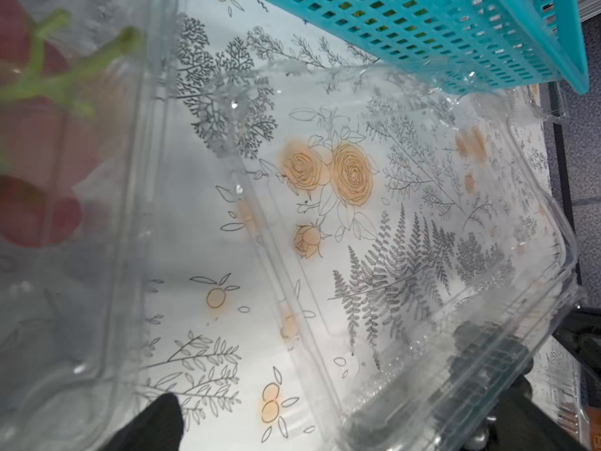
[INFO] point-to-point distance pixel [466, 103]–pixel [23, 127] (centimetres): 36.1
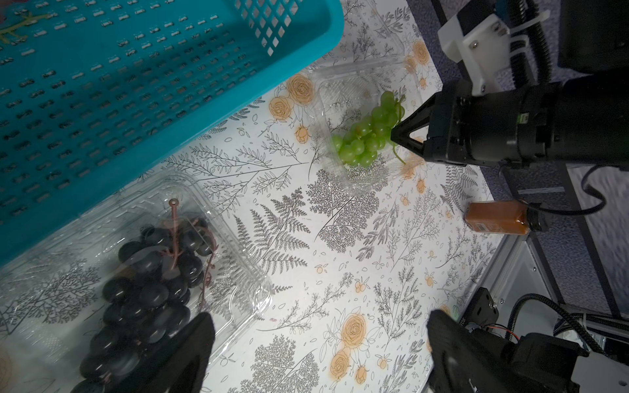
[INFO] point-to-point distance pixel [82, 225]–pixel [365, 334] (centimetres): 32.6
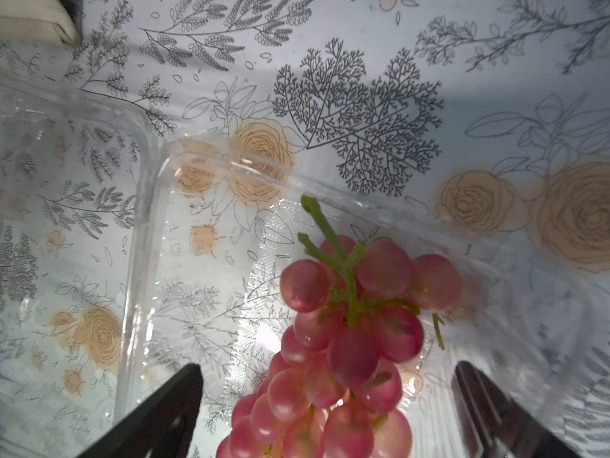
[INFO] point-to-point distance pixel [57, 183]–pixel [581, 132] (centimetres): 30.8
